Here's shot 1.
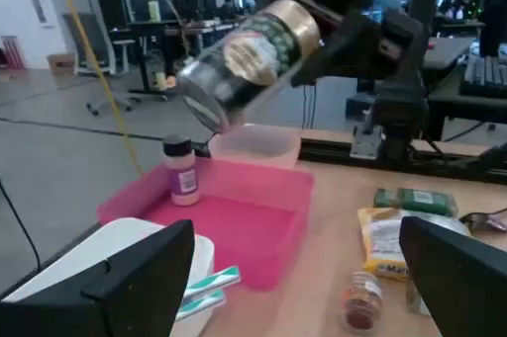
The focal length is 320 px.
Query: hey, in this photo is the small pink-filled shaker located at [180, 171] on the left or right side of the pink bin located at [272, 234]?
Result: left
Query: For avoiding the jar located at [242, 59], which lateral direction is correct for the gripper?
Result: right
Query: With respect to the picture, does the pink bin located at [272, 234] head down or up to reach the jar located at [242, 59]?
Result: up
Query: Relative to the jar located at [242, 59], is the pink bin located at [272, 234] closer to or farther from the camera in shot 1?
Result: farther
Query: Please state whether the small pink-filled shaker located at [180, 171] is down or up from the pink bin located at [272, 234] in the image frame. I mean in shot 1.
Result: up
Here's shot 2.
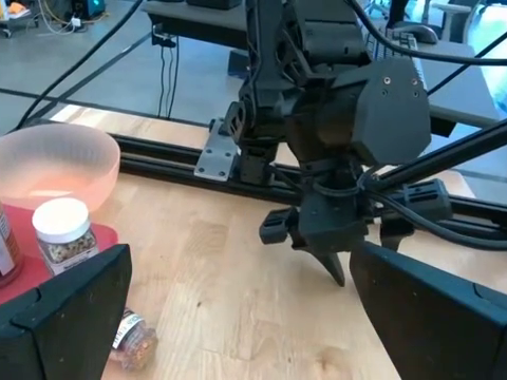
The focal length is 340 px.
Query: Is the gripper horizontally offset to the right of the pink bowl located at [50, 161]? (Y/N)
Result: Y.
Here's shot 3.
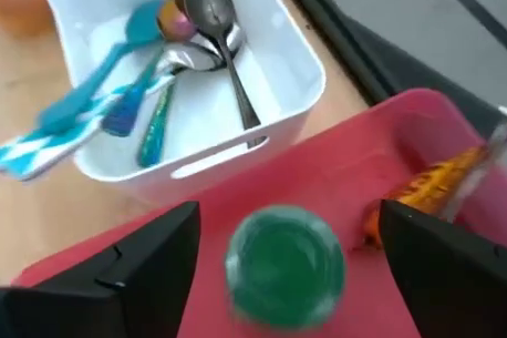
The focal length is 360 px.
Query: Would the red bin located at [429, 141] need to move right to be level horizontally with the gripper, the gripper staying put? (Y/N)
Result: N.
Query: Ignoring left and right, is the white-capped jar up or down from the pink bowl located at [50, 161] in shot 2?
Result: down
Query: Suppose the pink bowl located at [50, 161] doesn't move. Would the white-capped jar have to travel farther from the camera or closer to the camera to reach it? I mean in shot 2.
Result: farther
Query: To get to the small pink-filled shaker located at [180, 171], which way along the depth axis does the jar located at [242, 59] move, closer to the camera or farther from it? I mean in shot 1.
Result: farther
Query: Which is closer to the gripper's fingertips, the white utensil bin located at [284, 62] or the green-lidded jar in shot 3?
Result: green-lidded jar
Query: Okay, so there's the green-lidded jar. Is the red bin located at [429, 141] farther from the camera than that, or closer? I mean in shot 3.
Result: farther
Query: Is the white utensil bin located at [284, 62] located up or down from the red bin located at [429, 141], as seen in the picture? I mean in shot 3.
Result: up
